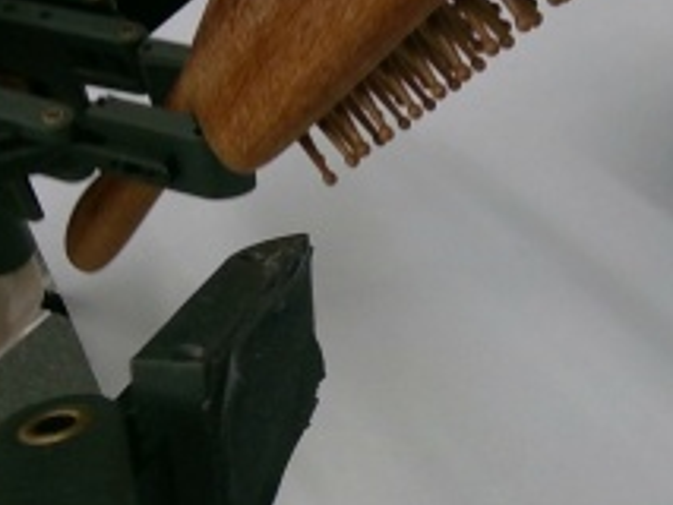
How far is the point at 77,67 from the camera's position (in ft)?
0.70

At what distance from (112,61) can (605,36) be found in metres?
0.24

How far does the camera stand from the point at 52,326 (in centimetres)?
152.8

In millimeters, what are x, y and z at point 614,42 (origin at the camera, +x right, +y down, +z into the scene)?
(138, -106, 322)

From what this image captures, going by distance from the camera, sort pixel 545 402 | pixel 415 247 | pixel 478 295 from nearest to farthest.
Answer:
pixel 545 402, pixel 478 295, pixel 415 247

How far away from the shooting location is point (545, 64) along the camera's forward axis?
0.34m

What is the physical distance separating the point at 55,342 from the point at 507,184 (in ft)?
4.46

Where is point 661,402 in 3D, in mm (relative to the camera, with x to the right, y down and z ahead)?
(120, 56, 238)

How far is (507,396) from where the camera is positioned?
0.27 m

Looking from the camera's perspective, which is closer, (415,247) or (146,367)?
(146,367)

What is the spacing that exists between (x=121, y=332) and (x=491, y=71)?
240mm

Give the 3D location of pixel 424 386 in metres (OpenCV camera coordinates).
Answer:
(0.038, 0.057, 0.290)

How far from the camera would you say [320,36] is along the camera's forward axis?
137 millimetres

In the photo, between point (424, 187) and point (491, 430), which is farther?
point (424, 187)

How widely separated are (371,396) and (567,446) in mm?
88

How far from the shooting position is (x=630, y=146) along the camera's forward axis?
292 millimetres

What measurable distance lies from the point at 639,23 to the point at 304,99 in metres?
0.25

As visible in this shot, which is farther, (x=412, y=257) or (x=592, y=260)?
(x=412, y=257)

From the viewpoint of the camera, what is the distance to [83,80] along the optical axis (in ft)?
0.71

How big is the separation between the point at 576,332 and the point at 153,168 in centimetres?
17.2

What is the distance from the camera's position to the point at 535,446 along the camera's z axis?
255 millimetres

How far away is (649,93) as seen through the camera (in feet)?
0.98

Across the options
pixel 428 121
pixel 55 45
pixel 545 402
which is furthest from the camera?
pixel 428 121
